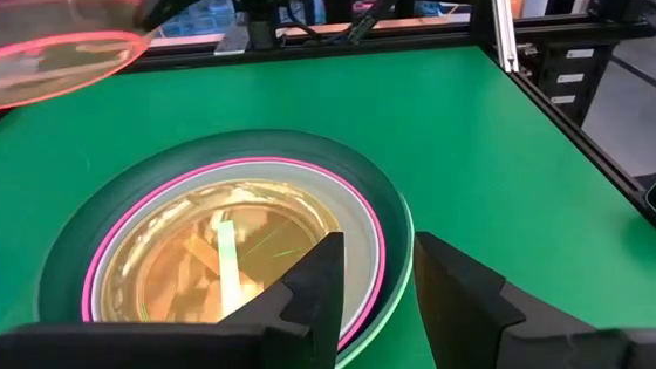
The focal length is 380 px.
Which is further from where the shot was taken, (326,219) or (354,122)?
(354,122)

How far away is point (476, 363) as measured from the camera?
2.61 inches

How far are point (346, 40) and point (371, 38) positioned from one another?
0.046m

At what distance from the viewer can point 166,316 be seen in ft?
0.809

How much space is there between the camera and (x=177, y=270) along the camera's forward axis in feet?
0.890

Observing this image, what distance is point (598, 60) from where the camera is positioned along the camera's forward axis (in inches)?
23.98

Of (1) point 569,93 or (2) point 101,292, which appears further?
(1) point 569,93

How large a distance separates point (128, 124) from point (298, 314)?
1.654ft

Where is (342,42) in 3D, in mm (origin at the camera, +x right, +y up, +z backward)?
(24, 231, -613)

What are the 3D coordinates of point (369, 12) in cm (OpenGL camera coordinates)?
(6.7, 27.6, -60.1)

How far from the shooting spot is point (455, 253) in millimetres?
89

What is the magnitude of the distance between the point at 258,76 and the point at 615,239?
0.483 meters

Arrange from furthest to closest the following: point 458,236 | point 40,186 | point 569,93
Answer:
1. point 569,93
2. point 40,186
3. point 458,236

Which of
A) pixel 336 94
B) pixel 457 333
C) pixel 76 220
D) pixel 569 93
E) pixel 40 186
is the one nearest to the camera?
pixel 457 333

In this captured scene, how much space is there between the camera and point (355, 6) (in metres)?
0.912

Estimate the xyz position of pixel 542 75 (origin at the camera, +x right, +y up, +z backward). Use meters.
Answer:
(0.365, 0.185, -0.625)

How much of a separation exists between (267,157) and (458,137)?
217mm

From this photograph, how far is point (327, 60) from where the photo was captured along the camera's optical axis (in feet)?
1.978

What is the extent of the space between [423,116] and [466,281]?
406 mm

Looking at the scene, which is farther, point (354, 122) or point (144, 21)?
point (354, 122)

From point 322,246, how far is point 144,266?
218 millimetres

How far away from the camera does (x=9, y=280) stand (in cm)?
31.0

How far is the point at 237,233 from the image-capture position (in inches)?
11.53
